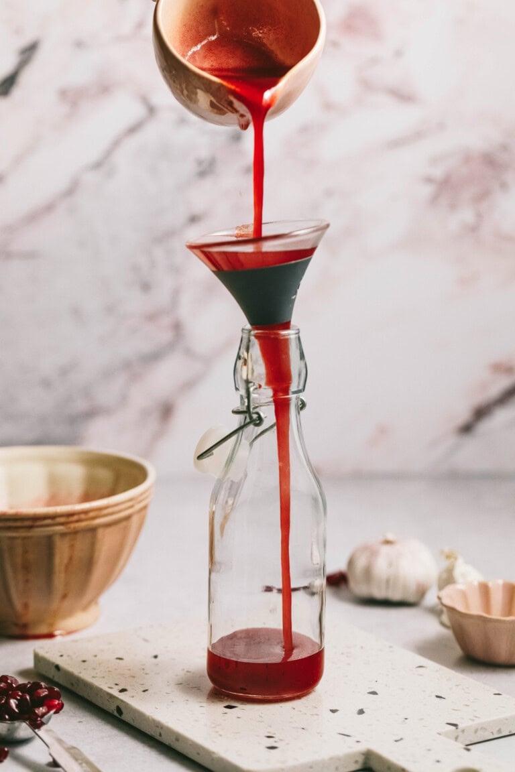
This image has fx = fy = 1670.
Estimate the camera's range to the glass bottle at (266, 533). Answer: 92.2 centimetres.
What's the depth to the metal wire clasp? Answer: 91.0 centimetres.
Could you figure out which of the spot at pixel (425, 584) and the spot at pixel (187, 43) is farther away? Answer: Probably the spot at pixel (425, 584).
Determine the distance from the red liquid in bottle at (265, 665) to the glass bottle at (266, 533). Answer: Straight line: 7.2 centimetres.
